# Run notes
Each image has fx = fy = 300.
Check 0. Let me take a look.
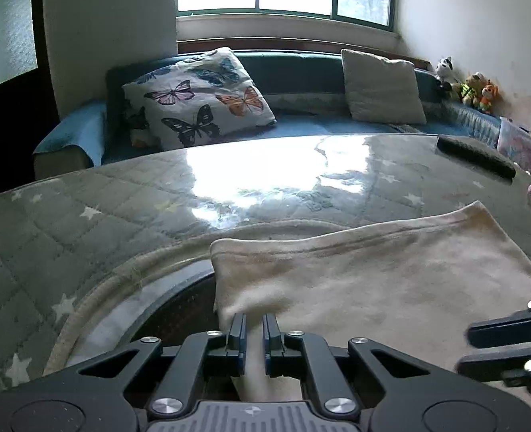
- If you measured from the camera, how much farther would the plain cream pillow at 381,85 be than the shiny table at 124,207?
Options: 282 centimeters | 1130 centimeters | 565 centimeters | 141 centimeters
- 141 centimeters
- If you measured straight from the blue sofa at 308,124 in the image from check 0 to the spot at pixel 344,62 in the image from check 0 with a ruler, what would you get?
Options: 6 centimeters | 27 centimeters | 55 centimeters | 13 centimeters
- 55 centimeters
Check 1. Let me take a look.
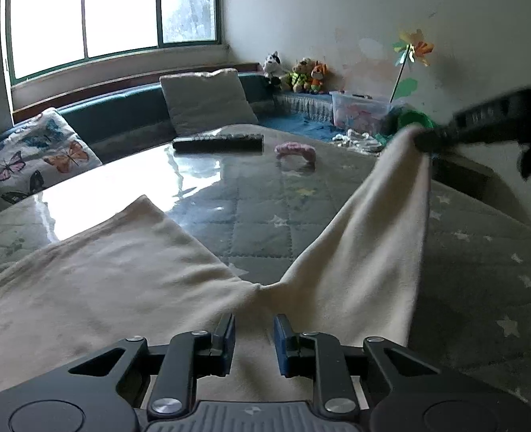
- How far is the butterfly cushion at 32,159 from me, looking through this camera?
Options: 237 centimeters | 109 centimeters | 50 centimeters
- 109 centimeters
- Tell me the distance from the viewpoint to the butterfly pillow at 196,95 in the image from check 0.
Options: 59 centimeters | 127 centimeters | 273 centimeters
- 127 centimeters
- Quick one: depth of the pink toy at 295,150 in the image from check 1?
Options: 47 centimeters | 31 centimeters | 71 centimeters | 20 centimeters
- 47 centimeters
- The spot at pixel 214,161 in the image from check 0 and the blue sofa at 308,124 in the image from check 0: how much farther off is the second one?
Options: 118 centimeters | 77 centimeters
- 118 centimeters
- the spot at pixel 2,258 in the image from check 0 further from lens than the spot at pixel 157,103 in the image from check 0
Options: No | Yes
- No
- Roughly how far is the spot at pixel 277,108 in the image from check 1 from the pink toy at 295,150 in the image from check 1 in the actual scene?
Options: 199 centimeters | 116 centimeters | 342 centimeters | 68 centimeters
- 199 centimeters
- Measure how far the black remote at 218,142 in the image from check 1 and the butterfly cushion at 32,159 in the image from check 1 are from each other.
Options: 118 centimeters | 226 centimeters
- 118 centimeters
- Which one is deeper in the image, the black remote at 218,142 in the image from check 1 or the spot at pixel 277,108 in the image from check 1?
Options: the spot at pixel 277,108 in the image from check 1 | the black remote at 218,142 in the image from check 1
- the spot at pixel 277,108 in the image from check 1
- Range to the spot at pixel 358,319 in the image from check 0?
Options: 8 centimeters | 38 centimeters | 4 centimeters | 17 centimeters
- 17 centimeters
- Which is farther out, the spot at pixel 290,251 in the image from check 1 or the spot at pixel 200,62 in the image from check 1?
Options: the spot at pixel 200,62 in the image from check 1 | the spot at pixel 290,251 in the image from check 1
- the spot at pixel 200,62 in the image from check 1
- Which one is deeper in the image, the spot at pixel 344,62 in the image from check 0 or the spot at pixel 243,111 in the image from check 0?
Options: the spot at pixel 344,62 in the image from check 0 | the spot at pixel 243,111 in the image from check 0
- the spot at pixel 344,62 in the image from check 0
